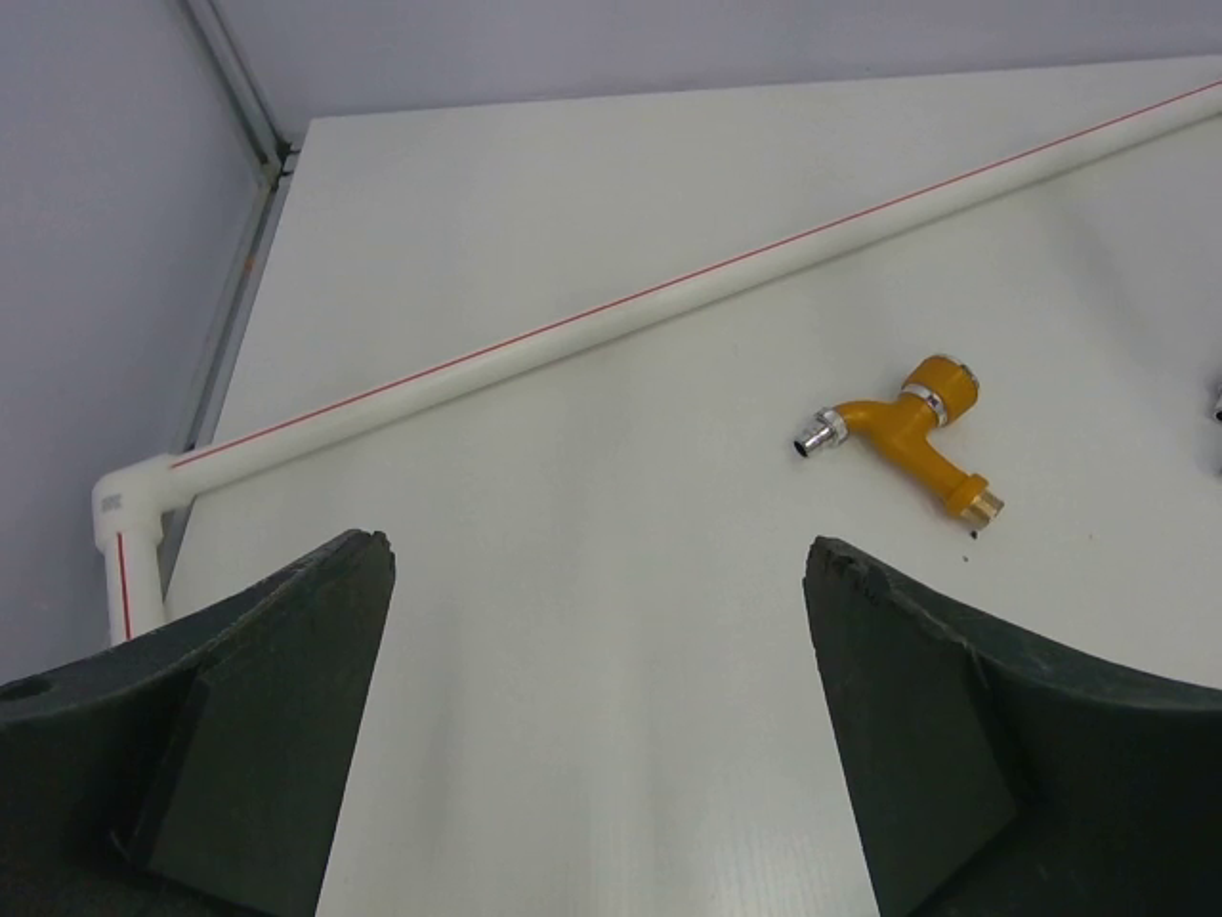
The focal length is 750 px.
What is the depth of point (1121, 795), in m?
0.060
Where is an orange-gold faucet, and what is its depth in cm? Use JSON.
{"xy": [940, 390], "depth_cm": 42.7}
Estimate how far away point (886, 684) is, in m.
0.108
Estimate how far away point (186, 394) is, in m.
0.548
